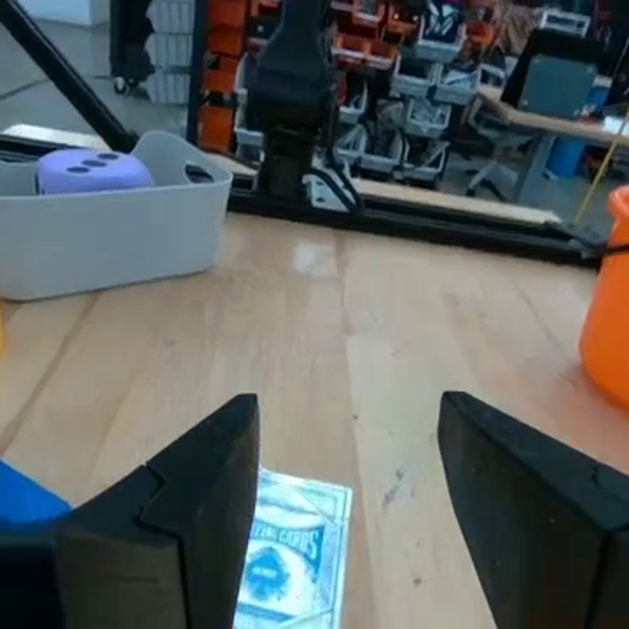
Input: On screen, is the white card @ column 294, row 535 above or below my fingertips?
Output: below
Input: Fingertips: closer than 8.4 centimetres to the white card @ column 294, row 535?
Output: no
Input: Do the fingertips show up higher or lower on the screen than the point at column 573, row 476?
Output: higher
